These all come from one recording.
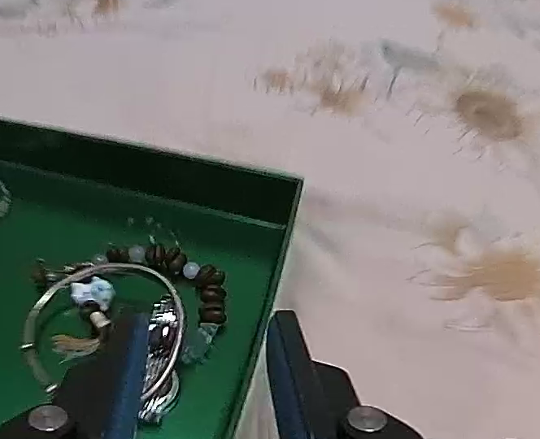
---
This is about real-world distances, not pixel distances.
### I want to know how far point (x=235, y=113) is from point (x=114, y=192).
9.8 centimetres

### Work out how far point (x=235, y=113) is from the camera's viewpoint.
31.5 centimetres

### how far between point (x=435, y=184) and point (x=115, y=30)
29.1 centimetres

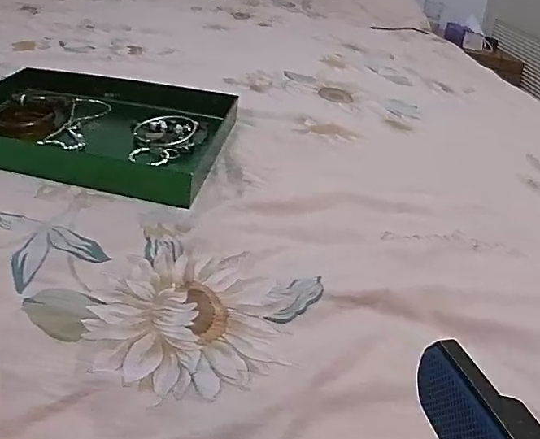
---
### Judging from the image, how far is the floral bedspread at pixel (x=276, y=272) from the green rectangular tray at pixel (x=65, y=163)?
21.3 centimetres

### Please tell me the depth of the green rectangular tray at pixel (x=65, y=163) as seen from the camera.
41.8 centimetres

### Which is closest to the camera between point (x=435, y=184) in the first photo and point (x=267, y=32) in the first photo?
point (x=435, y=184) in the first photo

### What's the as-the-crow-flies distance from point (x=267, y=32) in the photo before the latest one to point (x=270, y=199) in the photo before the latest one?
21.6 centimetres

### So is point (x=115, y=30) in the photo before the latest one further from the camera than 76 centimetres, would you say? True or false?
false

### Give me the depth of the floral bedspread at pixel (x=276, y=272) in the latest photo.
36.2 centimetres

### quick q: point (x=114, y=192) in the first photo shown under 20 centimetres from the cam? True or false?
false

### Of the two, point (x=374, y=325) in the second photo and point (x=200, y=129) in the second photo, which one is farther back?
point (x=200, y=129) in the second photo

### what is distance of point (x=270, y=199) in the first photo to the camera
24.4 centimetres

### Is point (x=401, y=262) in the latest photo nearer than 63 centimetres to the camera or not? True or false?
true

